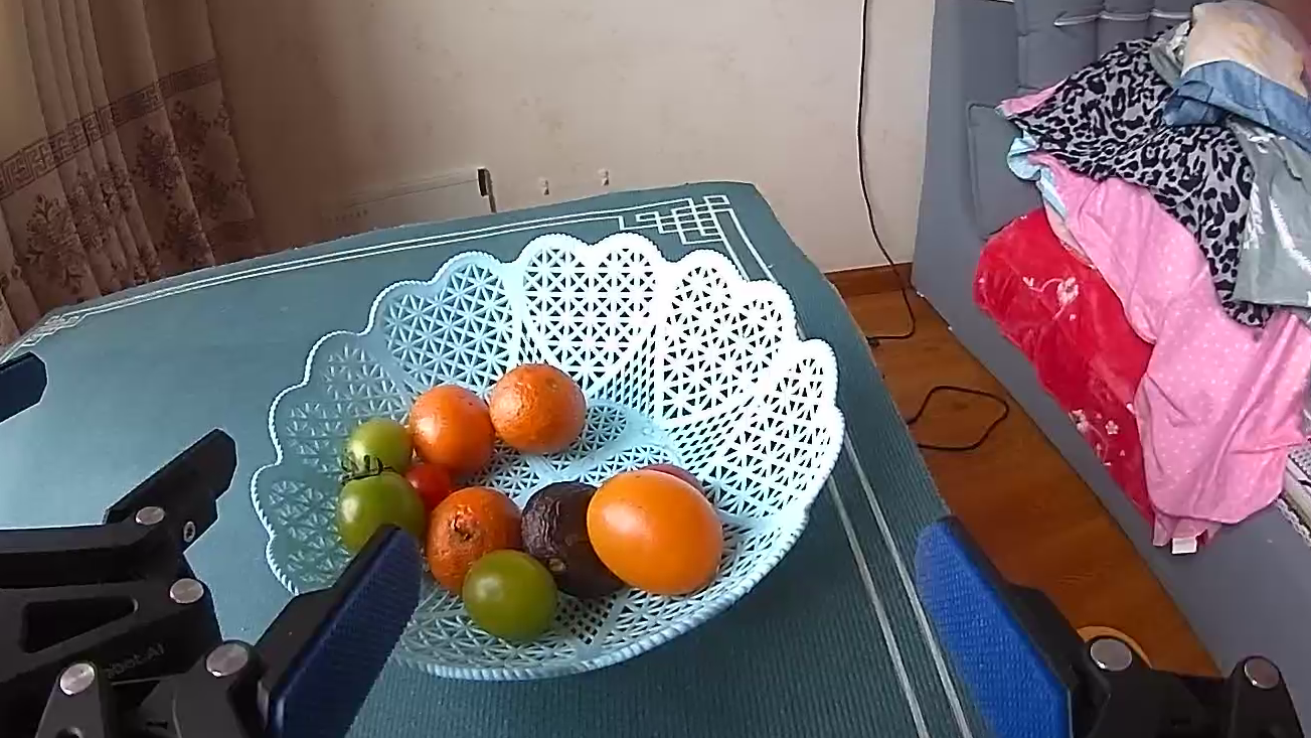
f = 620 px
(1) Which way should a wrist camera swing, left or right, to re-center its view from the small red tomato near (x=431, y=482) to the orange fruit near (x=654, y=532)?
Solution: right
(2) If you covered the half of the photo that does show the small red tomato near (x=431, y=482), which half would stay visible, right or left?
Solution: right
